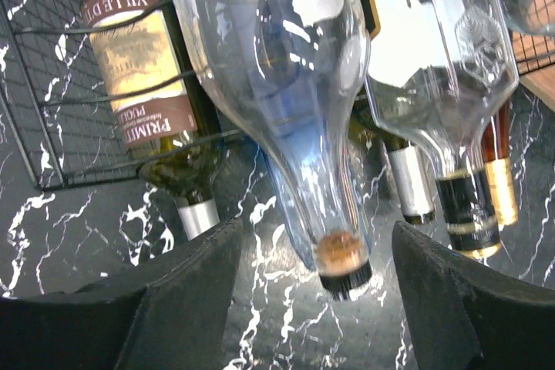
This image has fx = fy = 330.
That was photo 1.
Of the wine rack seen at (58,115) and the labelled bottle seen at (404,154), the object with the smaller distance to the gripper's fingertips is the labelled bottle.
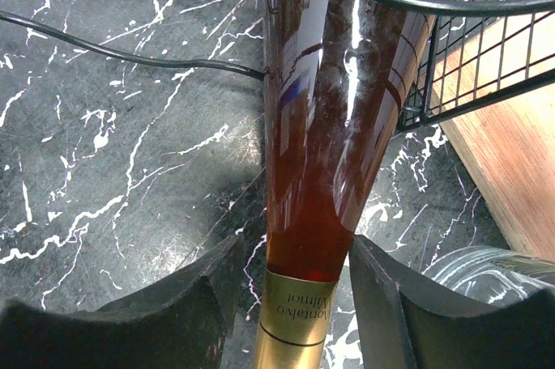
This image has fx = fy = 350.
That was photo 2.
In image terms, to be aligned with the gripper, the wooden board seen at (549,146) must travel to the left.
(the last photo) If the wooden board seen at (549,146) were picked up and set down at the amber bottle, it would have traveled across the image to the left.
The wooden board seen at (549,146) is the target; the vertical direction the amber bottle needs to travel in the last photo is down.
